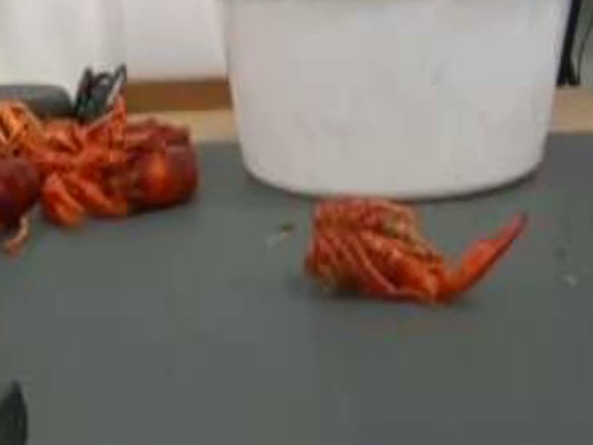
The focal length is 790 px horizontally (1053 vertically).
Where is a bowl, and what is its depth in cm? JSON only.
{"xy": [394, 71], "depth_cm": 38.7}
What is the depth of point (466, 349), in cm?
26.0
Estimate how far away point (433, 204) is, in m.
0.411
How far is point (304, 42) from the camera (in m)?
0.395
